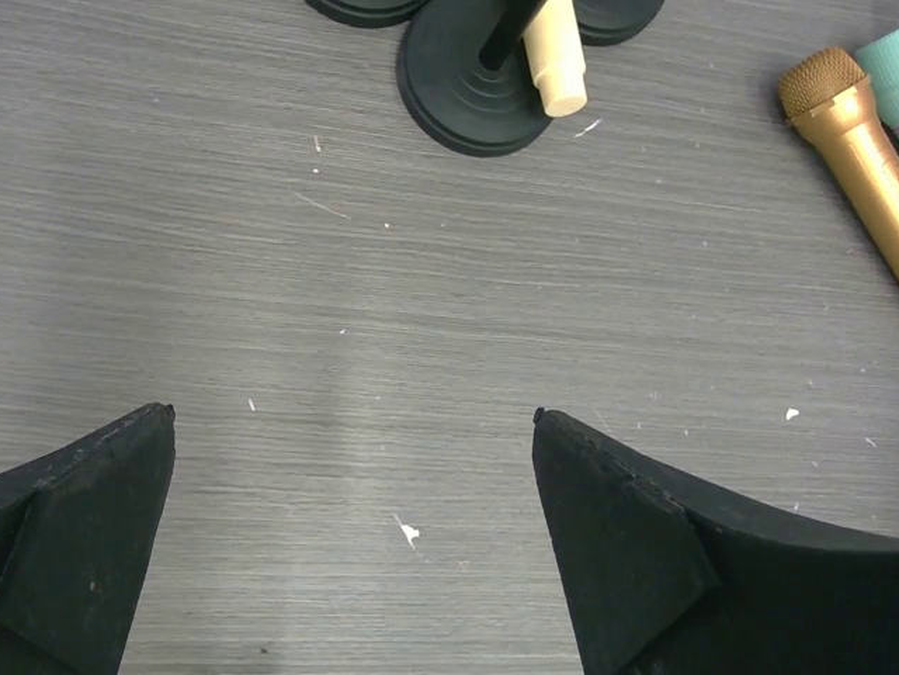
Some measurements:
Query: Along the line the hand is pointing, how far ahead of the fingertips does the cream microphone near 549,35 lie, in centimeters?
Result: about 28.4 cm
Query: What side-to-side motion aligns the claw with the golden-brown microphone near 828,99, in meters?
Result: 0.310 m to the right
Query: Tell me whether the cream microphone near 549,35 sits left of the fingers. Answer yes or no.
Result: no
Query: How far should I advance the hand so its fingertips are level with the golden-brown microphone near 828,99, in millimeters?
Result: about 294 mm
